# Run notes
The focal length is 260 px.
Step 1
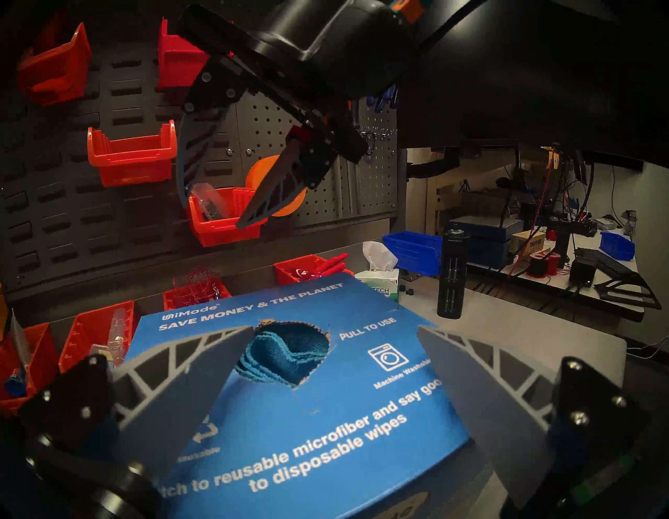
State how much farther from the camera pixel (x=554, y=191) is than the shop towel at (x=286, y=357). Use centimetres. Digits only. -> 109.5
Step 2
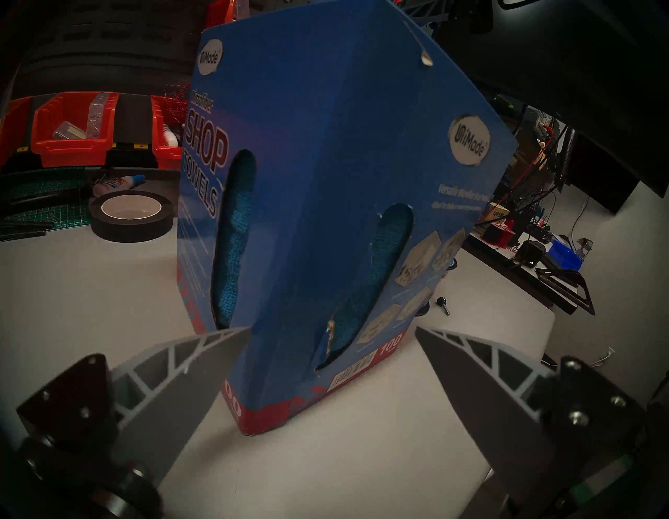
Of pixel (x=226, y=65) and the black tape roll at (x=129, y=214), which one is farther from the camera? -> black tape roll at (x=129, y=214)
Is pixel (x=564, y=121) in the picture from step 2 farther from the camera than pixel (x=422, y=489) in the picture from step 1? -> Yes.
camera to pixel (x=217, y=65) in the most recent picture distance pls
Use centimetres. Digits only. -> 11.5
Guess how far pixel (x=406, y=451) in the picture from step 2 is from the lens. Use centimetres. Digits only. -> 19.1
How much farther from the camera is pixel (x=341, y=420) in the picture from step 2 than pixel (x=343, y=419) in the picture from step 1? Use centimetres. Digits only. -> 10.5
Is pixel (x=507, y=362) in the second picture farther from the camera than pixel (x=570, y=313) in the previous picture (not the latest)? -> No.
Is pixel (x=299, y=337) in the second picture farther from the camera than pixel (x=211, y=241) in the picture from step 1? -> No.
